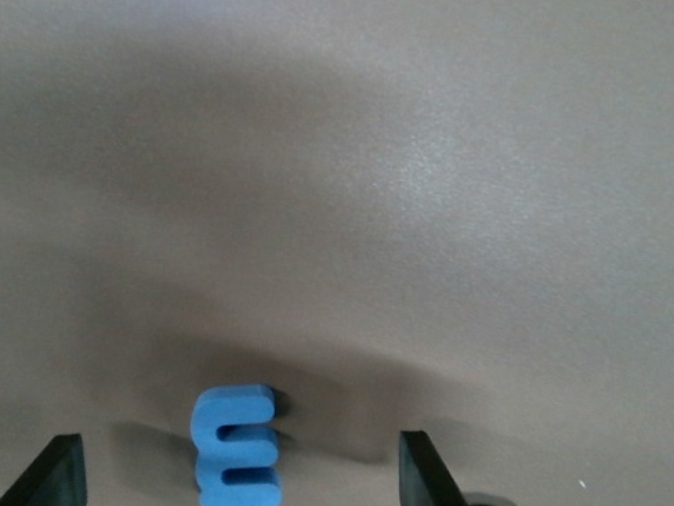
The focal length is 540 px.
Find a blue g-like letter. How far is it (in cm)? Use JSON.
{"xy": [236, 477], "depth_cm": 15.6}
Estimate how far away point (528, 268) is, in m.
0.15
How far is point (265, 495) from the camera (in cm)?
15.4
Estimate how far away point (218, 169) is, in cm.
14.1
